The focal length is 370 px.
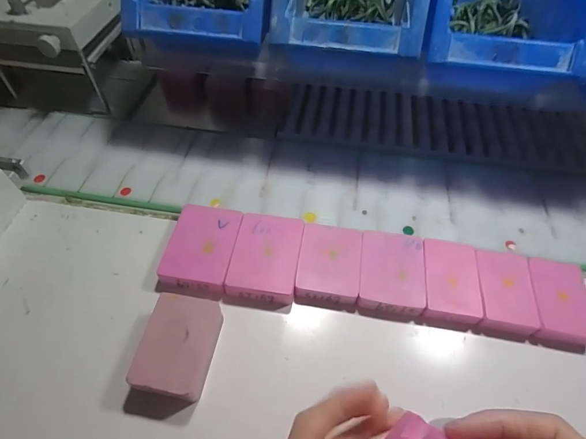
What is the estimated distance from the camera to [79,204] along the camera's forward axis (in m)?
0.38

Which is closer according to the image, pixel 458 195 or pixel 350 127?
pixel 458 195

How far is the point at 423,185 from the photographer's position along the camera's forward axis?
386mm

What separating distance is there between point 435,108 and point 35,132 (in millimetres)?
488

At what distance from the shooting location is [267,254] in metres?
0.32

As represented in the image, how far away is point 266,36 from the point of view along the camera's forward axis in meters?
0.30

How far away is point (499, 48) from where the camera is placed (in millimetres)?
284

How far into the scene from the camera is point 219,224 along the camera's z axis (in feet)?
1.10

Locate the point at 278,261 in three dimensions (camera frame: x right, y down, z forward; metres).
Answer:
(-0.013, 0.036, 0.317)

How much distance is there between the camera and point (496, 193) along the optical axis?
381mm

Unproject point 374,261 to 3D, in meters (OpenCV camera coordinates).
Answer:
(0.071, 0.037, 0.320)

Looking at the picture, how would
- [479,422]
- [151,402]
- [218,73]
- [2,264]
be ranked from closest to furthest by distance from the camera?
[479,422]
[151,402]
[2,264]
[218,73]

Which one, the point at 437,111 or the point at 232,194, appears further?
the point at 437,111

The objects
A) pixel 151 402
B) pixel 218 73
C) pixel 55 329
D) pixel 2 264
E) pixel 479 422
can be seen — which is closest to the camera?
pixel 479 422

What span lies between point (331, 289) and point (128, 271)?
183 millimetres

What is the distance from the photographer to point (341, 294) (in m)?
0.31

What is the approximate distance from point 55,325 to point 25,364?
0.03 metres

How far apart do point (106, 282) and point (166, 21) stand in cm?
23.1

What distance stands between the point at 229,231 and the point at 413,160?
0.728 ft

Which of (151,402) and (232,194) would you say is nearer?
(151,402)

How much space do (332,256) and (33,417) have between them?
0.26 meters

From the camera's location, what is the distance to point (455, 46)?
0.29 meters

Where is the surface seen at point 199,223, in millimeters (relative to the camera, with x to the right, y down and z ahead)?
(-86, 3, 335)
